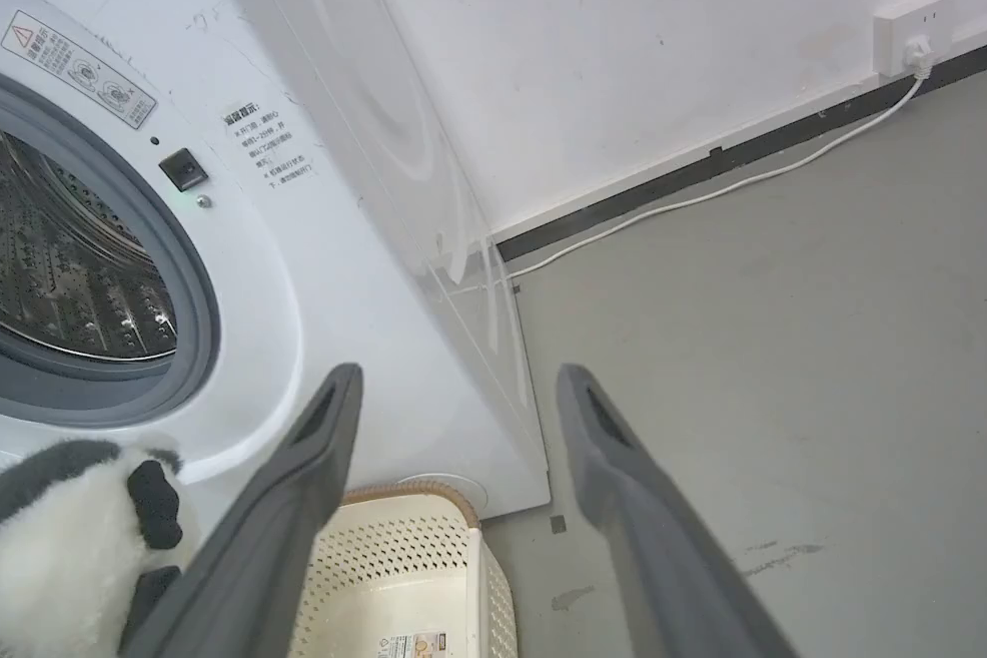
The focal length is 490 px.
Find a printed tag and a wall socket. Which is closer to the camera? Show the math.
Printed tag: pixel (409, 653), depth ≈ 51.0 cm
Wall socket: pixel (903, 22), depth ≈ 65.8 cm
Compare the depths: 51.0 < 65.8
Answer: printed tag
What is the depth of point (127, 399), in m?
0.47
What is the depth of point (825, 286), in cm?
60.1
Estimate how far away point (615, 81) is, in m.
0.74
